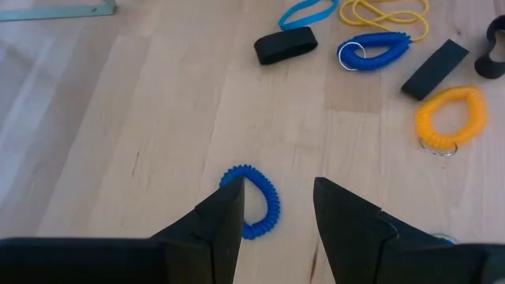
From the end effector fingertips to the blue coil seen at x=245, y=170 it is 4.0 in.
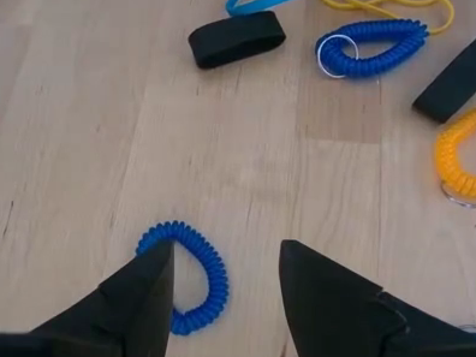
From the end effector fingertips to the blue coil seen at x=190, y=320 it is 3.7 in.
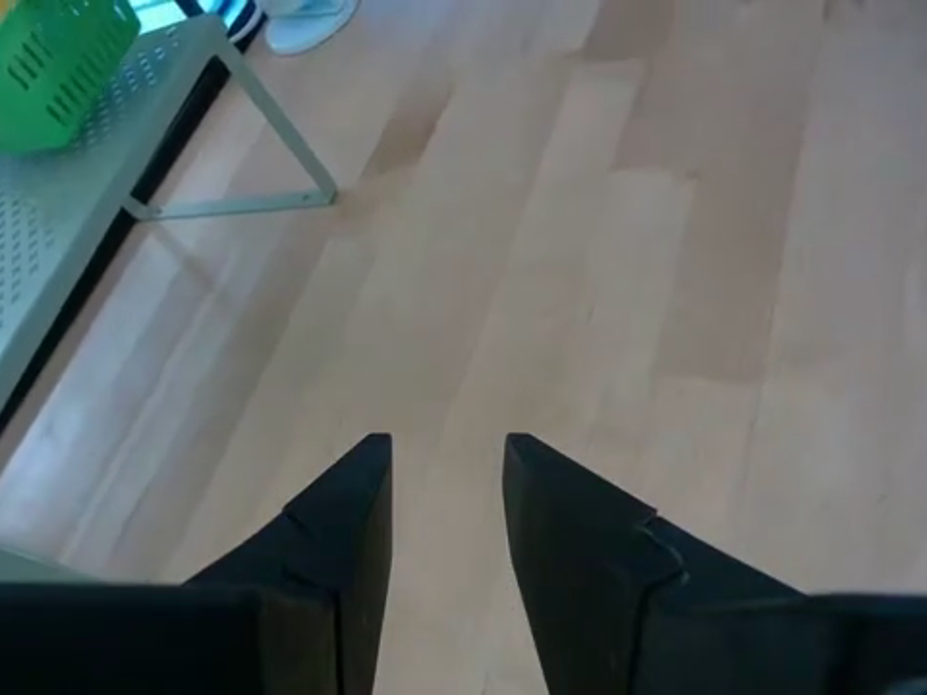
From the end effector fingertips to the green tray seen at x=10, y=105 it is 12.9 in.
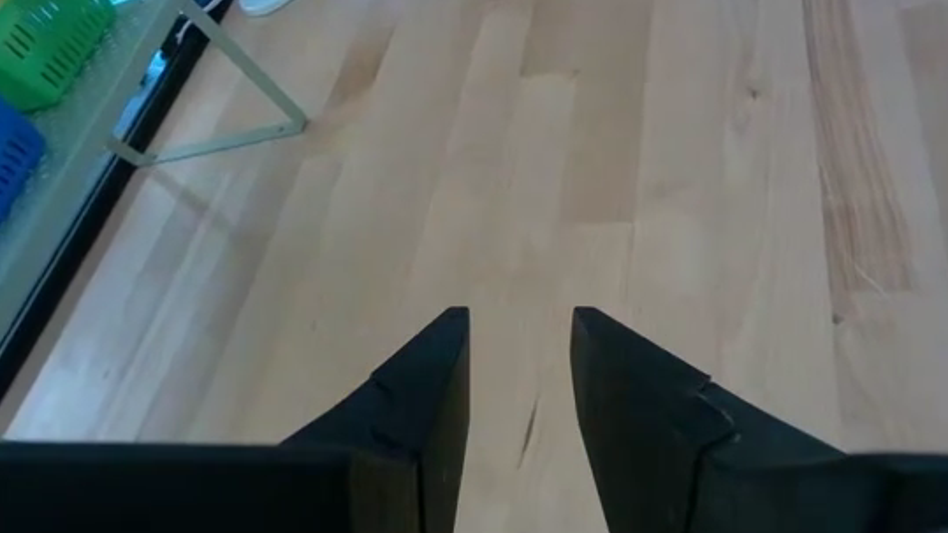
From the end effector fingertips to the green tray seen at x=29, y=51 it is 15.3 in.
